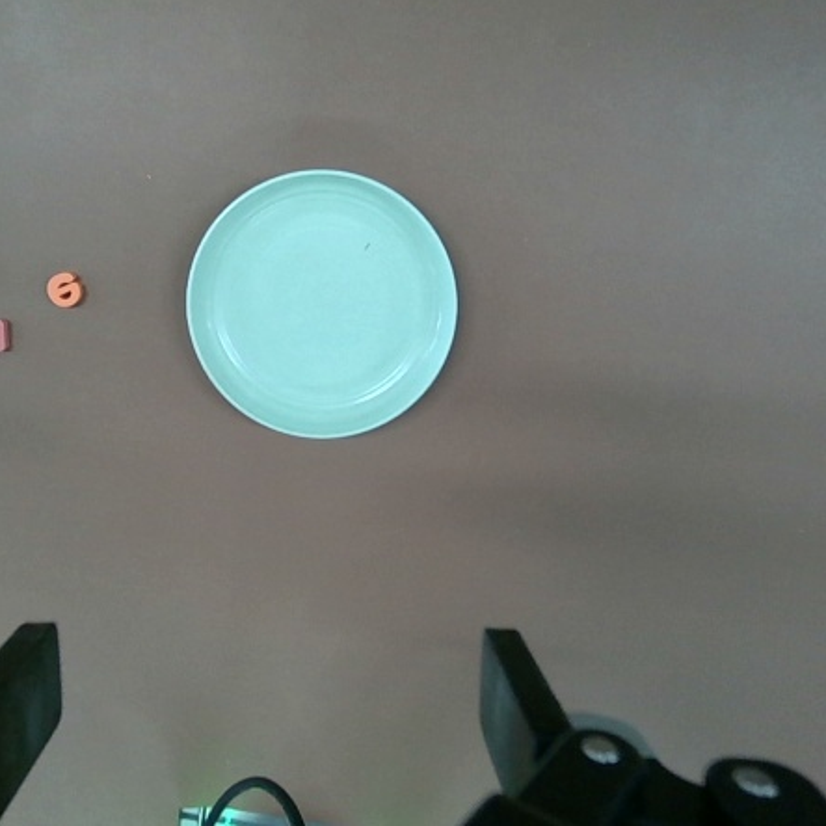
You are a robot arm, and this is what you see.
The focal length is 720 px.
Ignoring left-right and up-down, how far ahead of the fingers along the tool axis is the green plate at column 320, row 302? Tell me briefly.
Answer:
Estimated 396 millimeters.
Which way and how far, horizontally and vertically, to line the fingers up with the green plate? Tell me briefly.
Answer:
Move the gripper 12 millimeters right and 75 millimeters up.
